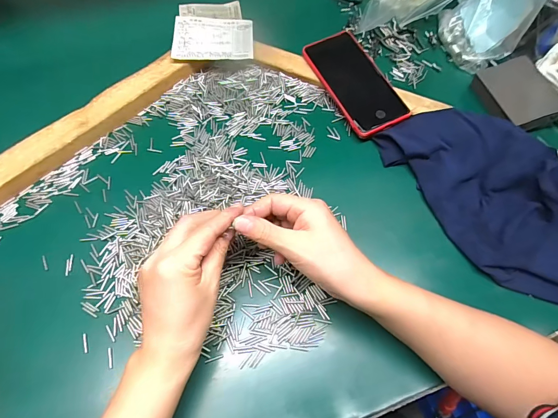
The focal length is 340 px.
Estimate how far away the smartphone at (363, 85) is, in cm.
45.7
